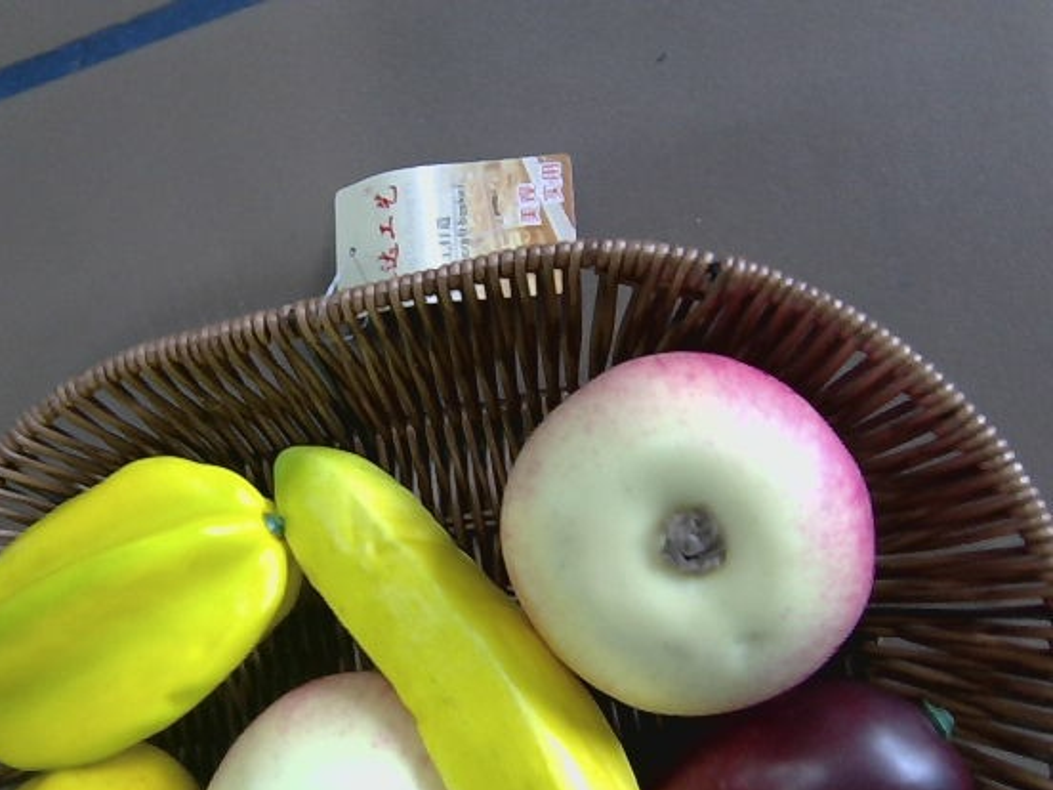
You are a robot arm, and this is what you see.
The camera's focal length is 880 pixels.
Q1. How wide is the pink apple at (x=691, y=525), so I know how far to open the claw?
A1. About 7.5 centimetres

Q2. What is the distance between the camera and the pink apple at (x=691, y=525)?
A2. About 17.6 centimetres

Q3. How far from the camera would you say the banana is?
A3. About 18.6 centimetres

